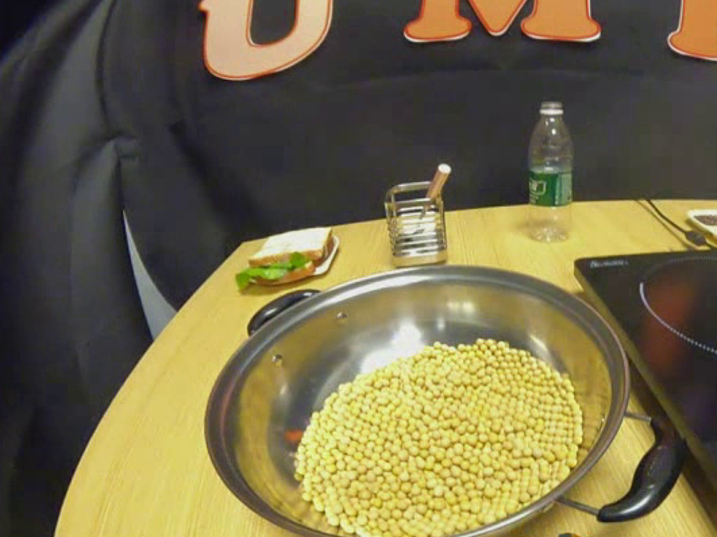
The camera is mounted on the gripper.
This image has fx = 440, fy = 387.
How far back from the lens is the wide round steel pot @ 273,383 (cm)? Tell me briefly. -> Maybe 32.6 centimeters.
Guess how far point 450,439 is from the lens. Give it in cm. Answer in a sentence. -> It's roughly 27.4 centimeters from the lens.
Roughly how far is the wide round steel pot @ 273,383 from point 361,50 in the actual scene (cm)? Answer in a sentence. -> It comes to 72.2 centimeters.
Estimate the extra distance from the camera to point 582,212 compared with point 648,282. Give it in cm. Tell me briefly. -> 34.9 centimeters, approximately.
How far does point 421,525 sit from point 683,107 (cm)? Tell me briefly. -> Somewhere around 94.4 centimeters.
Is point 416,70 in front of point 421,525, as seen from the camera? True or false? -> False
